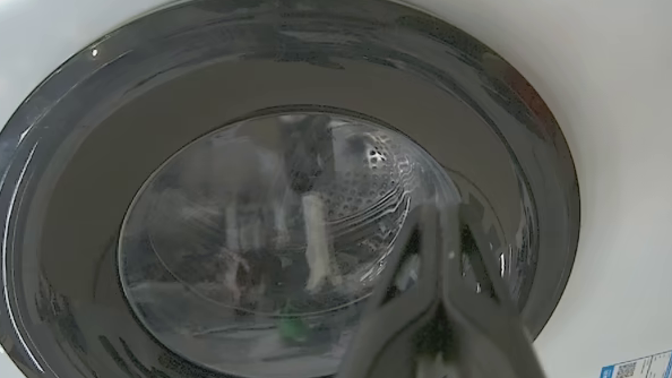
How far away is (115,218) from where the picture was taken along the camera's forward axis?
1.469 feet

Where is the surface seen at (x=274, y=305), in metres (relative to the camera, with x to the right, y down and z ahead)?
(-0.057, 0.110, 0.557)

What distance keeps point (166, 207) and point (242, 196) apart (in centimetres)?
5.9

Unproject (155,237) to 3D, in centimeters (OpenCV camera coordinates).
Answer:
(-14.5, 3.9, 49.2)

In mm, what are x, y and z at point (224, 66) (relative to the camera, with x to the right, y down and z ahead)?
(-76, -85, 404)

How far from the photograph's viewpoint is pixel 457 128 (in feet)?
1.391

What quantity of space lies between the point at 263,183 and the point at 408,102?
0.494 feet

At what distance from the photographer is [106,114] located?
0.406m

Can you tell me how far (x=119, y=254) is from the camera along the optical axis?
1.547 feet

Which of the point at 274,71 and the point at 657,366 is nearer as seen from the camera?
the point at 274,71

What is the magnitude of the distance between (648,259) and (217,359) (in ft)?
1.425

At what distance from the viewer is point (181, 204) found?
0.485 m

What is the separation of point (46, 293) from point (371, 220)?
0.256 meters

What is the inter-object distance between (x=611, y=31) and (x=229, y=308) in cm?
41.8

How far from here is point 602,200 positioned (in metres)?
0.484

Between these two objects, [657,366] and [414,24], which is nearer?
[414,24]

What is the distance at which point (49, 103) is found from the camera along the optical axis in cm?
40.0

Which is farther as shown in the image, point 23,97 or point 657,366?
point 657,366

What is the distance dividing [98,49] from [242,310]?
27.1cm

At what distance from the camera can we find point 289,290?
21.66 inches

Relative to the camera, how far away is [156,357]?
53.6 centimetres
